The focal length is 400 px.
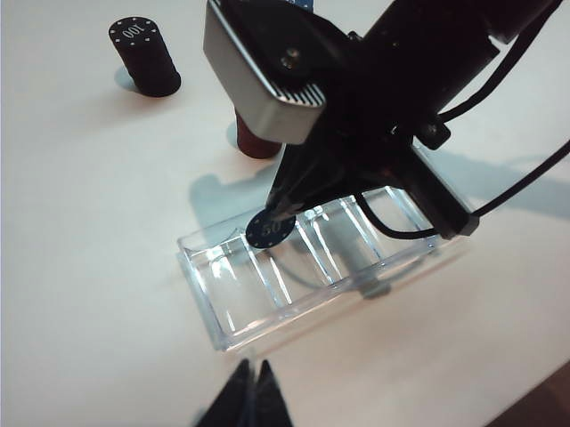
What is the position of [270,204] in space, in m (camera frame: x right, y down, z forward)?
(-0.014, -0.007, 0.258)

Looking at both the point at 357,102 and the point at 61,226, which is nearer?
the point at 357,102

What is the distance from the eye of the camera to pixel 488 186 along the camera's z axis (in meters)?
0.34

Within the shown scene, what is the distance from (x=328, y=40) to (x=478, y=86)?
0.30 metres

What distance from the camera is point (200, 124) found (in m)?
0.35

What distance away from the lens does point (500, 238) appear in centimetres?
31.1

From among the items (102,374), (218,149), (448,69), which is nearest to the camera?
(448,69)

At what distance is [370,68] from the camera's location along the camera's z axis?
17.7cm

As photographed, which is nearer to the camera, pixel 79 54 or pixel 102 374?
pixel 102 374

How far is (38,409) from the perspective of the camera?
225mm

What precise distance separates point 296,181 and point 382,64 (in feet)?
0.27

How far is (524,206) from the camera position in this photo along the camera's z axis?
33.0 centimetres

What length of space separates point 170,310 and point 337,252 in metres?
0.12

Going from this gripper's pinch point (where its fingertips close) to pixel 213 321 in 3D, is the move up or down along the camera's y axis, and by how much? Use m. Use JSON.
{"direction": "down", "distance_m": 0.031}

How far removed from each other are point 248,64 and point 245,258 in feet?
0.55

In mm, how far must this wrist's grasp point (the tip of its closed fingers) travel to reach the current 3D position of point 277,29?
118

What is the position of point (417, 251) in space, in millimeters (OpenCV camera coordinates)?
(92, 27, 299)

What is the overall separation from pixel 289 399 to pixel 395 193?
0.579ft

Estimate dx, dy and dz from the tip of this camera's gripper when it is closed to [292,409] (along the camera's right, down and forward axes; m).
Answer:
(0.009, 0.076, 0.141)

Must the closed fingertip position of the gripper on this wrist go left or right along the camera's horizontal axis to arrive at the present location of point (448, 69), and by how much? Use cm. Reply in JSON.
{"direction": "right", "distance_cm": 7.3}

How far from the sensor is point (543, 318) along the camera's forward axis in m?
0.28

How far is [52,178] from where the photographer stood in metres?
0.31

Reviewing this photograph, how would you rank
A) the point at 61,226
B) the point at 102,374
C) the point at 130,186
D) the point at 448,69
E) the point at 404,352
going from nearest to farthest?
1. the point at 448,69
2. the point at 102,374
3. the point at 404,352
4. the point at 61,226
5. the point at 130,186

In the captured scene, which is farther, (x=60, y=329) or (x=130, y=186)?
(x=130, y=186)

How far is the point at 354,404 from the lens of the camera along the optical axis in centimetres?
24.0

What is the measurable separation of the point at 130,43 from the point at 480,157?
1.004 ft

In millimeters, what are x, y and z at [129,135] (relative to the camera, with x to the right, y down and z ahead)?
(-135, -66, 337)
